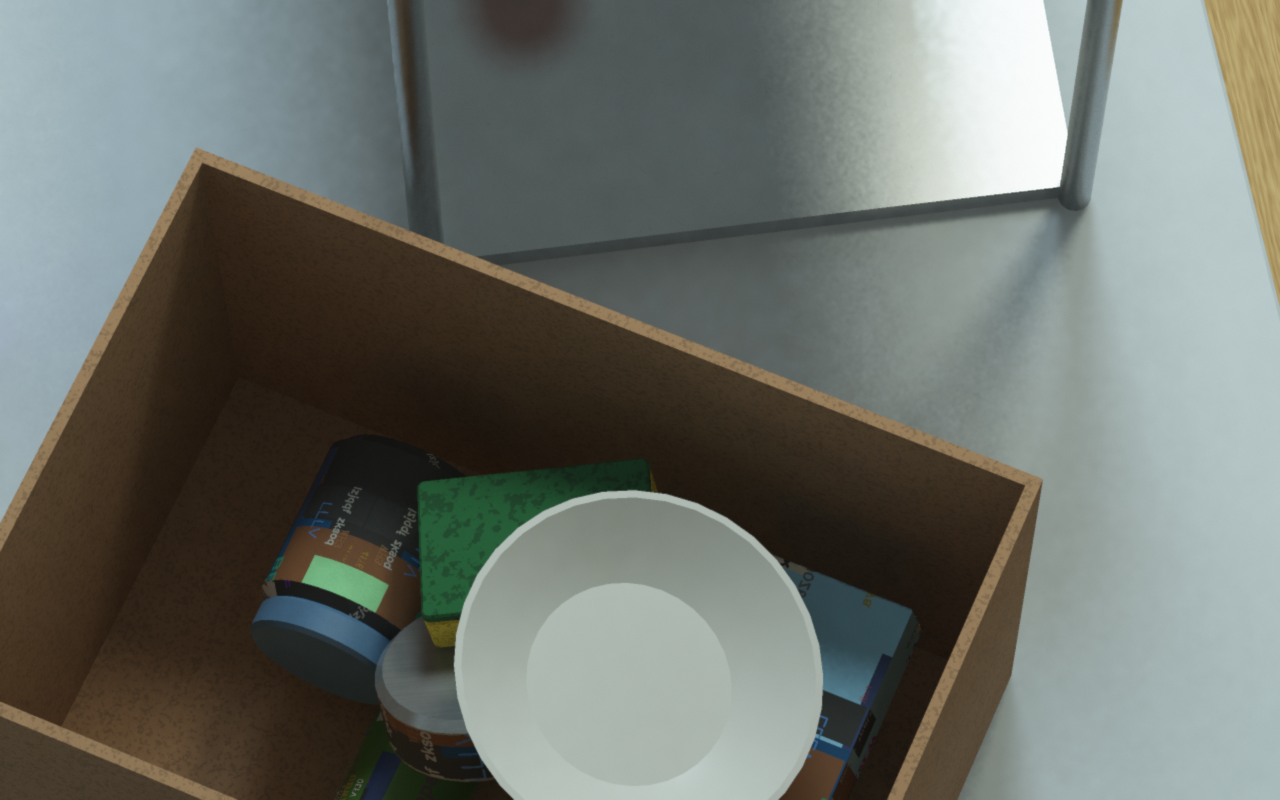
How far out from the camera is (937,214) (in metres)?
2.52

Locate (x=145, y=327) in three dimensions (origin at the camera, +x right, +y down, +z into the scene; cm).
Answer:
(-20.7, -3.0, 229.7)

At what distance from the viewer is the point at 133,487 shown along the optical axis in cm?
237.8

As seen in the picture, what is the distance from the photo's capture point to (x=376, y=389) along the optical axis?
242.7cm

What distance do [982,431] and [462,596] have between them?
0.999ft

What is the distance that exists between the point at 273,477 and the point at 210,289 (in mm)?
122

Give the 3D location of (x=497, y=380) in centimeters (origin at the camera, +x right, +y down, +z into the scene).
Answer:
(-6.1, -0.8, 235.9)

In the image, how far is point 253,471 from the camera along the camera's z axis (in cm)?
246.4

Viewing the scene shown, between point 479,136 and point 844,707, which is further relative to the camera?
point 479,136

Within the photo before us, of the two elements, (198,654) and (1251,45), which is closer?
(198,654)

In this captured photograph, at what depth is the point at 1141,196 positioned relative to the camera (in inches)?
99.29

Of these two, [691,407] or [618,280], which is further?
[618,280]

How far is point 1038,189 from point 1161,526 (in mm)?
171

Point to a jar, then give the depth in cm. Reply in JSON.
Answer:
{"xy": [349, 566], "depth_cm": 232.8}

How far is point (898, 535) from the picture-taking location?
2.33 metres

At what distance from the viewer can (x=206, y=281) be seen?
2.37m

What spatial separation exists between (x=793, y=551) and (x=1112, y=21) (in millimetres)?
268

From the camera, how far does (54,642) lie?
7.707 ft
